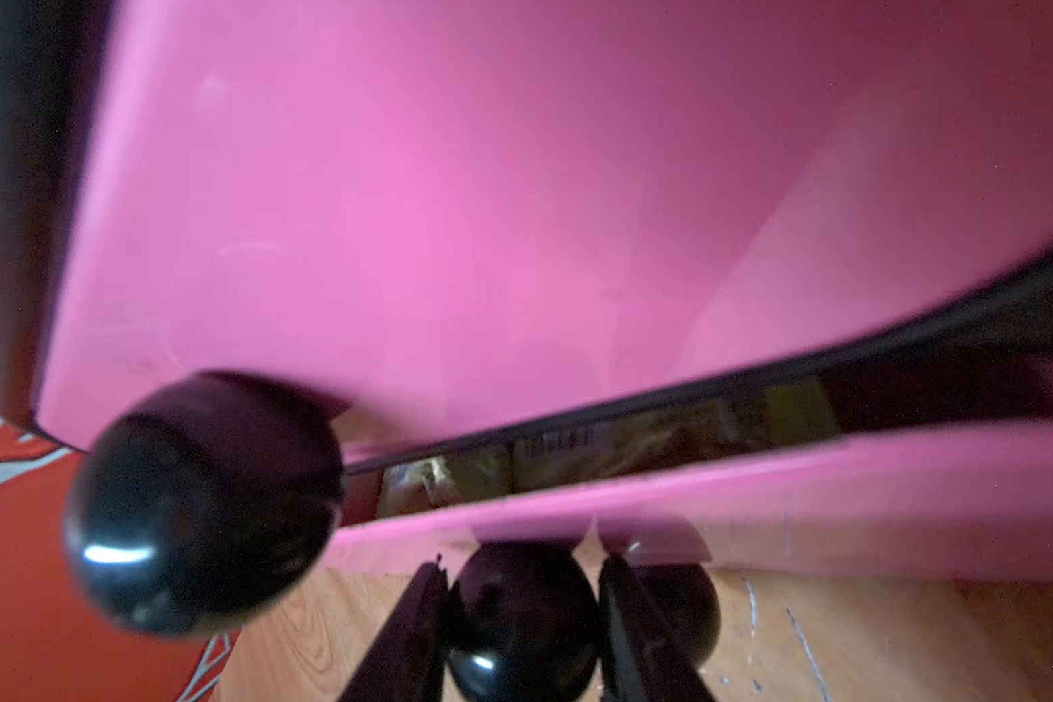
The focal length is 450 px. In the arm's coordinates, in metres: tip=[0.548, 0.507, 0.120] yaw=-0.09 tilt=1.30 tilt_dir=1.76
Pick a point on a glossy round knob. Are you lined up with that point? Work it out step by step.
Glossy round knob: pixel (520, 639)
Going straight down, the gripper lands at: (524, 586)
Offset right in the image ≈ 0.011 m
Offset up in the image ≈ -0.012 m
Image right, in the arm's axes = (cos(yaw), sin(yaw)) = (cos(-0.09), sin(-0.09)) = (0.996, -0.090)
Image up, in the arm's axes = (-sin(yaw), cos(yaw)) = (0.090, 0.996)
Move = offset right × image right + offset up × image up = 0.011 × (0.996, -0.090) + (-0.012) × (0.090, 0.996) = (0.010, -0.013) m
New position = tip + move = (0.548, 0.507) + (0.010, -0.013) = (0.558, 0.494) m
Length of the move = √(0.010² + (-0.013)²) = 0.016 m
Lined up (within 0.02 m)? 0.016 < 0.02, so yes
